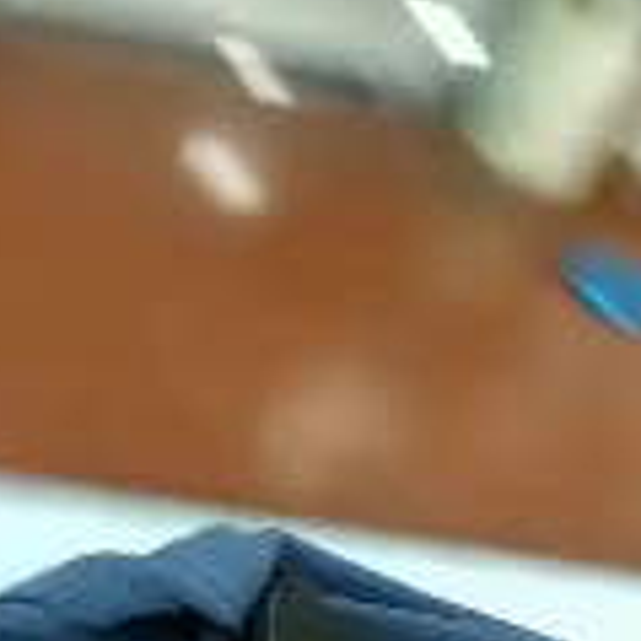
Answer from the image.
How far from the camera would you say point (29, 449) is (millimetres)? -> 855
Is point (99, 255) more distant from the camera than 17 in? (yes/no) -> yes
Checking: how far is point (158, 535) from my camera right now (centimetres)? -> 82.9
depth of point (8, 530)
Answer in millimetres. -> 793
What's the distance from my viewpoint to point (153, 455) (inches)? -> 34.9
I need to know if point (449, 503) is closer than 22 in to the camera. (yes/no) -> no
